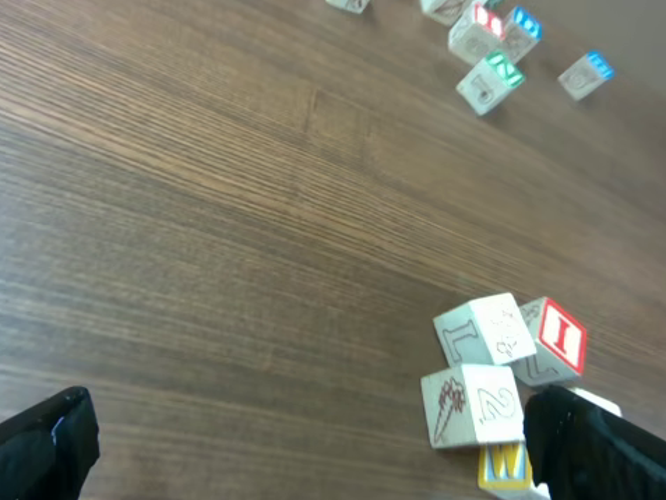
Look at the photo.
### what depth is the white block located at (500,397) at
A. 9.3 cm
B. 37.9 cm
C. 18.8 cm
C.

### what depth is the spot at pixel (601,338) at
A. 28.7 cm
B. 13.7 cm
A.

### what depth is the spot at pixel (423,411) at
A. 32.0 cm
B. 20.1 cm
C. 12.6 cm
B.

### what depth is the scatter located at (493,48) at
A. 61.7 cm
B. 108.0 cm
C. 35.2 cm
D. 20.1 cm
C.

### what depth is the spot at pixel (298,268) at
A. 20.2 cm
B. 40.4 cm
A.

